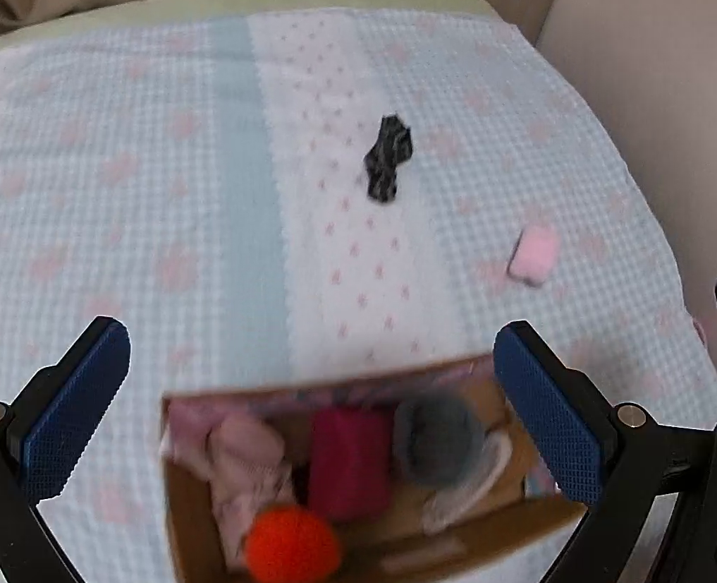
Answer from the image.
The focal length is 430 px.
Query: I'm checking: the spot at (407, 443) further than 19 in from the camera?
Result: No
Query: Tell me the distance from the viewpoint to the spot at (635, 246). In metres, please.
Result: It's roughly 0.512 m from the lens.
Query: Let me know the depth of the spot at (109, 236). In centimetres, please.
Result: 42.4 cm, roughly.
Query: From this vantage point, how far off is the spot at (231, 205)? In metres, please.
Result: Around 0.464 m.
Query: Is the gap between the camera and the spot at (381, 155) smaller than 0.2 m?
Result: No
